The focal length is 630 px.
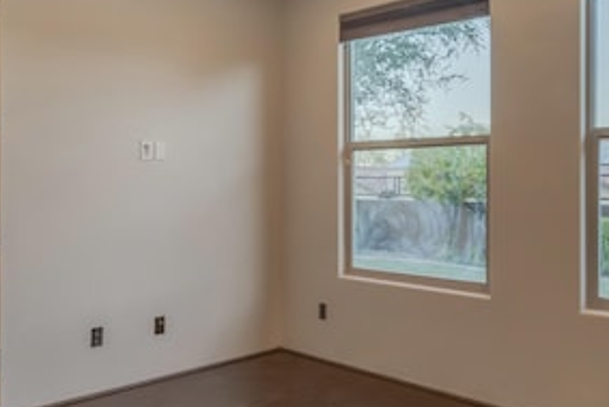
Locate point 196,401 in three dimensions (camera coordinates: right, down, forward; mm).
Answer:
(-617, 1153, 3908)

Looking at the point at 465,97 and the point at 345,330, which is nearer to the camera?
the point at 465,97

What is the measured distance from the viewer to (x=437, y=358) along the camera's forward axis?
12.9ft

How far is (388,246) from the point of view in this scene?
4383 millimetres

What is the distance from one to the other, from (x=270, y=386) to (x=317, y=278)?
883mm

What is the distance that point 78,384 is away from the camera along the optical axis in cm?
396

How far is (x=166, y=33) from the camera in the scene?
4241mm

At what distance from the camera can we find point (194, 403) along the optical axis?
3873mm

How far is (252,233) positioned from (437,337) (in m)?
1.61

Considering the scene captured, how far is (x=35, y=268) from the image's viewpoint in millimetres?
3763

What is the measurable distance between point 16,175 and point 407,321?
2.48 meters

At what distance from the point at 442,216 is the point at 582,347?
1176mm

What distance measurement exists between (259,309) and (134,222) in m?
1.24

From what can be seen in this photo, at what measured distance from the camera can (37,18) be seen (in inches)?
145

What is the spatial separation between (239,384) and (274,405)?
0.47 meters

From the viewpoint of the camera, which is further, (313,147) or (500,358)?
(313,147)

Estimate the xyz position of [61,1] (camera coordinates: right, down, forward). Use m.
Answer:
(-1.42, -1.20, 3.77)

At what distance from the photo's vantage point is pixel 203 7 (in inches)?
174

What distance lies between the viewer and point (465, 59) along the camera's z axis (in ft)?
12.6

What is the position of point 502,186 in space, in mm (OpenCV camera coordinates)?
(1139, -104, 3551)
